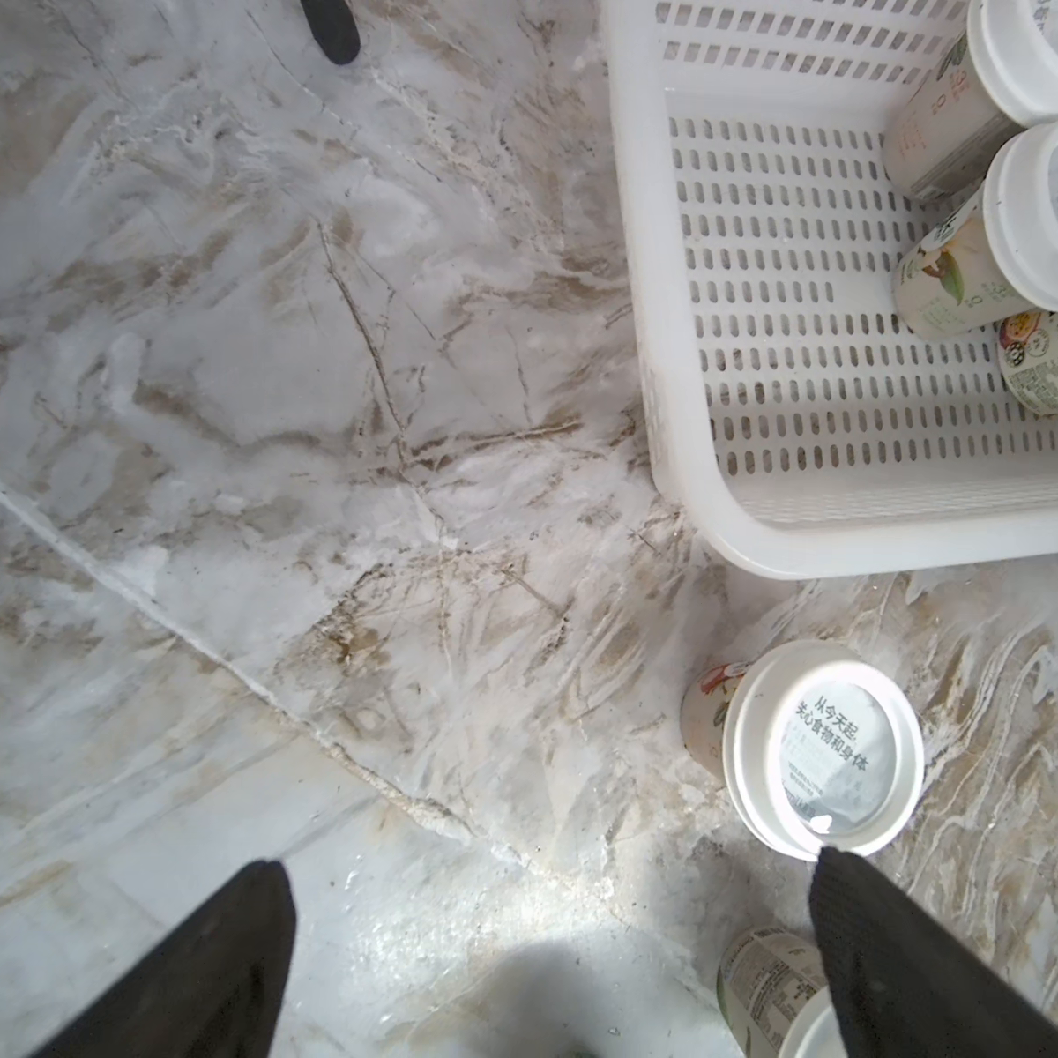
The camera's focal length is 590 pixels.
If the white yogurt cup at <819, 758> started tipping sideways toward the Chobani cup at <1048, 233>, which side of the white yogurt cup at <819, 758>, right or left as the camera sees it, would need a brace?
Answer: right
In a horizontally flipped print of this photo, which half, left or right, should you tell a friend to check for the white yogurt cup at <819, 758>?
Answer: left
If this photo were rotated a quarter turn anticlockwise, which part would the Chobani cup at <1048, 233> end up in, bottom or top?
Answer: top
